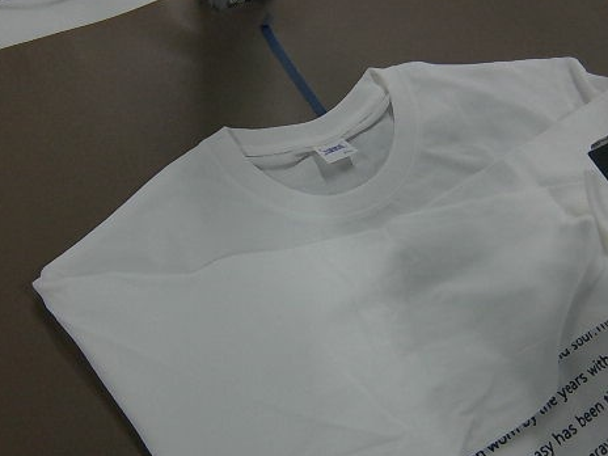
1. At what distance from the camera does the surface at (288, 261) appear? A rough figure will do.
about 45cm
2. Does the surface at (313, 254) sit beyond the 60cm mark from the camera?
no
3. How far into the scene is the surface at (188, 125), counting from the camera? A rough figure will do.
about 50cm
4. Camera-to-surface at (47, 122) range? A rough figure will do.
about 48cm
